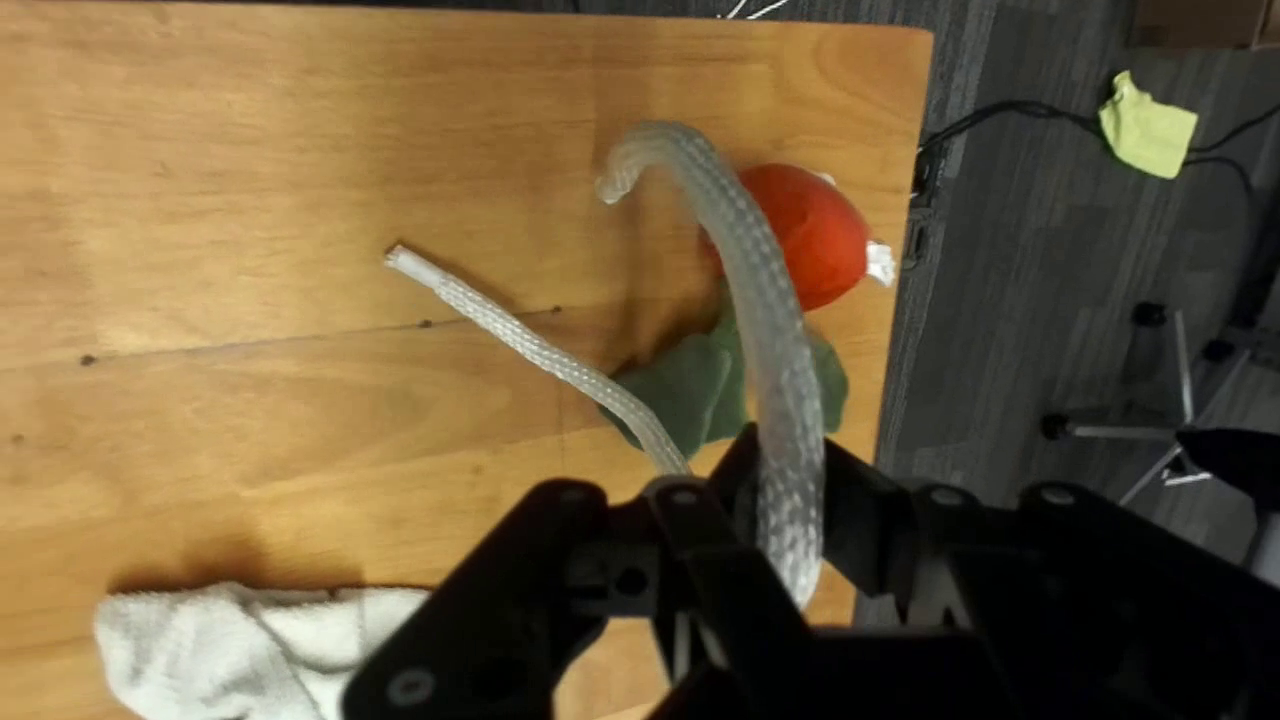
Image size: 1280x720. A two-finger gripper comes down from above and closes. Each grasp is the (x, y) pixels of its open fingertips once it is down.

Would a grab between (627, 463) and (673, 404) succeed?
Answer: Yes

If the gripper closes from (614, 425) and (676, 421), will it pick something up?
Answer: Yes

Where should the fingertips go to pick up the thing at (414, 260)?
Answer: [[510, 372], [552, 315]]

